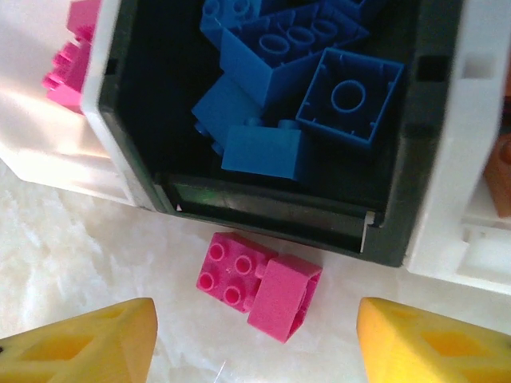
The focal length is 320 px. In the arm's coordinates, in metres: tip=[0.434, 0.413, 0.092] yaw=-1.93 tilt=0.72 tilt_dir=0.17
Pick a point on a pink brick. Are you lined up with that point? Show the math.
Pink brick: at (284, 295)
Spot straight below the gripper: (299, 292)
Offset right in the image ≈ -0.007 m
Offset up in the image ≈ -0.002 m
Image right, in the arm's axes = (cos(yaw), sin(yaw)) = (cos(-1.93), sin(-1.93)) = (-0.352, -0.936)
Image up, in the arm's axes = (-sin(yaw), cos(yaw)) = (0.936, -0.352)
Move = offset right × image right + offset up × image up = -0.007 × (-0.352, -0.936) + (-0.002) × (0.936, -0.352) = (0.001, 0.007) m
Goal = tip + move = (0.434, 0.413) + (0.001, 0.007) = (0.435, 0.420) m
Distance to move = √(0.001² + 0.007²) = 0.007 m
Lined up (within 0.02 m)? 0.007 < 0.02, so yes
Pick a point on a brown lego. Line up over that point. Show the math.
Brown lego: at (497, 171)
Spot straight below the gripper: (299, 292)
Offset right in the image ≈ 0.077 m
Offset up in the image ≈ 0.047 m
Image right, in the arm's axes = (cos(yaw), sin(yaw)) = (cos(-1.93), sin(-1.93)) = (-0.352, -0.936)
Image up, in the arm's axes = (-sin(yaw), cos(yaw)) = (0.936, -0.352)
Move = offset right × image right + offset up × image up = 0.077 × (-0.352, -0.936) + 0.047 × (0.936, -0.352) = (0.017, -0.089) m
Goal = tip + move = (0.434, 0.413) + (0.017, -0.089) = (0.451, 0.324) m
Distance to move = √(0.017² + (-0.089)²) = 0.091 m
Lined up to begin with (within 0.02 m)? 0.091 ≥ 0.02, so no
